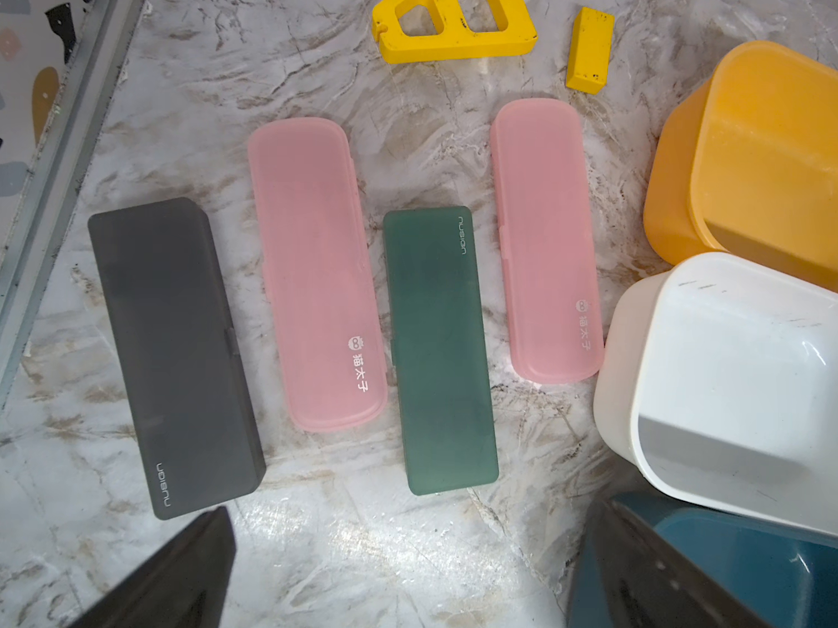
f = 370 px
To center the dark grey case @ (154, 249) on the gripper's axis, what sideways and vertical motion is required (centimetres)? Round it.

17cm to the left, 1cm up.

How far apart are the jaw tips and the pink case @ (317, 265) (centimetres)? Round it.

~21cm.

Where does the white bin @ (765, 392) sit laterally compared with the fingertips (centimetres)? Round it.

32cm to the right.

If the hand keeps moving straight where it points, how far until the fingertips are level with the green case @ (432, 270) (centimetres)? Round it.

~20cm.

How far forward is the white bin, measured from the fingertips along where the gripper points (centimetres)? Round it.

~21cm.

